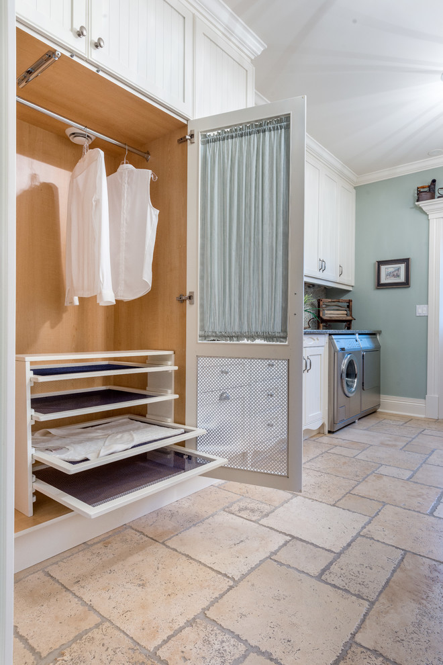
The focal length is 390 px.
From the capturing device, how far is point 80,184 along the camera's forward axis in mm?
1990

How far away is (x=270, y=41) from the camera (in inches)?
93.7

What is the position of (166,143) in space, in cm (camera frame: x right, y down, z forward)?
(-32, -108, 223)

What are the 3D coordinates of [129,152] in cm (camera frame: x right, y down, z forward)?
(-57, -112, 243)

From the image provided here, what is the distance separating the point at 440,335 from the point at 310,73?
277cm

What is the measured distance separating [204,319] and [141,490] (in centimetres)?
90

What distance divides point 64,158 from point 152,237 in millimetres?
713

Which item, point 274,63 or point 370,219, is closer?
point 274,63

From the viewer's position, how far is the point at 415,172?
13.6 feet

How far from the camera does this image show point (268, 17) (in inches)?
85.5

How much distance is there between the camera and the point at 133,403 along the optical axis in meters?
1.85

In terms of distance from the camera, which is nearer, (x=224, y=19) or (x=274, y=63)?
(x=224, y=19)

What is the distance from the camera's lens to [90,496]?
1491 mm

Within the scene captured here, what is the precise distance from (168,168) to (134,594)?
204cm

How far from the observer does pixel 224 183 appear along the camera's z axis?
204cm

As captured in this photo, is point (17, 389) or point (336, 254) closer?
point (17, 389)

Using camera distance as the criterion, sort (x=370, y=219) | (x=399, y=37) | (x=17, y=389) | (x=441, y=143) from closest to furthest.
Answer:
(x=17, y=389) < (x=399, y=37) < (x=441, y=143) < (x=370, y=219)

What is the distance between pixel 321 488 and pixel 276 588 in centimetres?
97

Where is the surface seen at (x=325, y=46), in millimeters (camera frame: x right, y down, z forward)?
(644, -1778, 2418)

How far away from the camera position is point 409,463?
2662mm

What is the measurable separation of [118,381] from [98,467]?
2.36 feet

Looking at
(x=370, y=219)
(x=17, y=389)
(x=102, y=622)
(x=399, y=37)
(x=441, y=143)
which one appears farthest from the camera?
(x=370, y=219)

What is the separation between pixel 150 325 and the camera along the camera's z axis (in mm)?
2340
